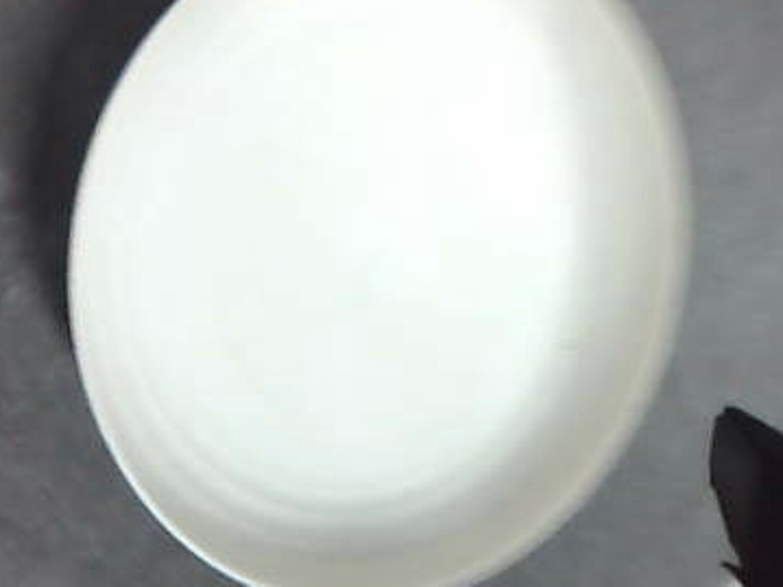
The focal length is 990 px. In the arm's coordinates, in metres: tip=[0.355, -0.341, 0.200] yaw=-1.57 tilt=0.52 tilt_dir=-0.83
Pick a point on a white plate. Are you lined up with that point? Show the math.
White plate: pixel (378, 247)
Where the gripper would land: (124, 303)
Gap right in the image ≈ 0.081 m
Gap up in the image ≈ 0.013 m
Image right, in the arm's axes = (cos(yaw), sin(yaw)) = (cos(-1.57), sin(-1.57)) = (0.001, -1.000)
Image up, in the arm's axes = (-sin(yaw), cos(yaw)) = (1.000, 0.001)
Move = gap right * image right + gap up * image up = 0.081 * (0.001, -1.000) + 0.013 * (1.000, 0.001) = (0.013, -0.081) m
Target = tip + move = (0.355, -0.341) + (0.013, -0.081) = (0.368, -0.422) m
Distance to move = sqrt(0.013^2 + (-0.081)^2) = 0.082 m
Lined up (within 0.02 m)? 0.082 >= 0.02, so no
